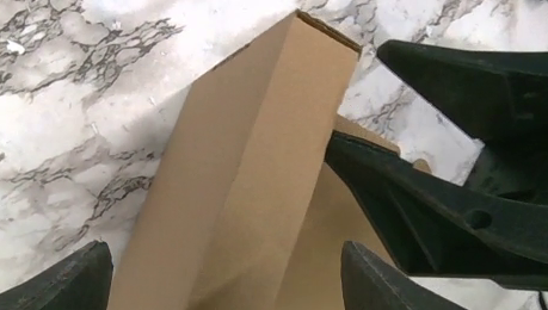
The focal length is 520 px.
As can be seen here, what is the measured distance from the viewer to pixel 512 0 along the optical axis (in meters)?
0.431

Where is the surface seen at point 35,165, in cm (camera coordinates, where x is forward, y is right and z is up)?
(26.7, -12.6, -0.5)

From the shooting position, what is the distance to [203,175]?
0.680ft

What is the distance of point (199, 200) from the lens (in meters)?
0.197

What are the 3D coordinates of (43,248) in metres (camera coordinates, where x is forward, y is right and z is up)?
(0.265, -0.122, -0.050)

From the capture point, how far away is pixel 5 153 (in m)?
0.261

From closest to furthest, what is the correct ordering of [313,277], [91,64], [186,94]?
1. [91,64]
2. [186,94]
3. [313,277]

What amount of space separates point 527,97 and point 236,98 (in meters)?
0.128

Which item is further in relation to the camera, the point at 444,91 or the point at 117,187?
the point at 117,187

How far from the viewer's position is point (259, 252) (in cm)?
17.6

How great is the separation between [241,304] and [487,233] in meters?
0.092

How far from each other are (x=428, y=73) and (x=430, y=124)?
0.448ft

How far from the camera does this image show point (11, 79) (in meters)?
0.265

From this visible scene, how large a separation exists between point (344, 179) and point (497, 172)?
7.6 centimetres

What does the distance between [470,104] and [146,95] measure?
0.173m

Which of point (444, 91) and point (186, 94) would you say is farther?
point (186, 94)

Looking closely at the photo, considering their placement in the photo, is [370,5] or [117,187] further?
[370,5]

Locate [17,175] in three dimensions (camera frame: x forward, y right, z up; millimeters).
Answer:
(262, -134, -11)

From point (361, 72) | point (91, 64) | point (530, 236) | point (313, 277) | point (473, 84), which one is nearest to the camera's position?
point (530, 236)

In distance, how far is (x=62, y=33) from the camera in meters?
0.278

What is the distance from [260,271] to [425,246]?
0.291 ft

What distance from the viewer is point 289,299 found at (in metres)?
0.325

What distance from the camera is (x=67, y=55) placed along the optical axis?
27.8 cm
